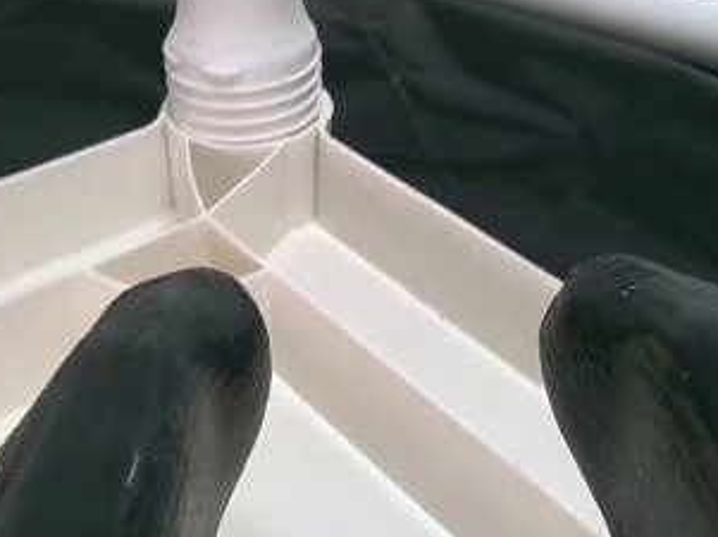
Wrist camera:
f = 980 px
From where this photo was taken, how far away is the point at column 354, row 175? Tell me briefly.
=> In camera coordinates, the point at column 354, row 175 has a depth of 28.0 centimeters.
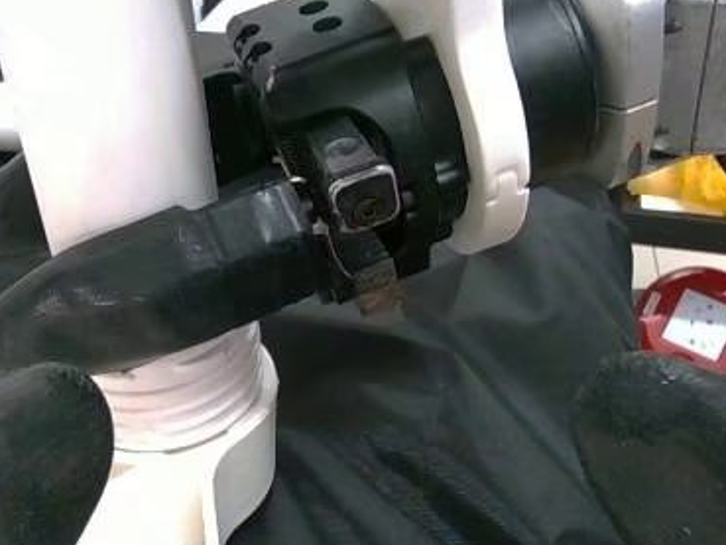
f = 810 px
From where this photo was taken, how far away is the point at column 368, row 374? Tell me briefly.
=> In camera coordinates, the point at column 368, row 374 has a depth of 27.5 centimeters.
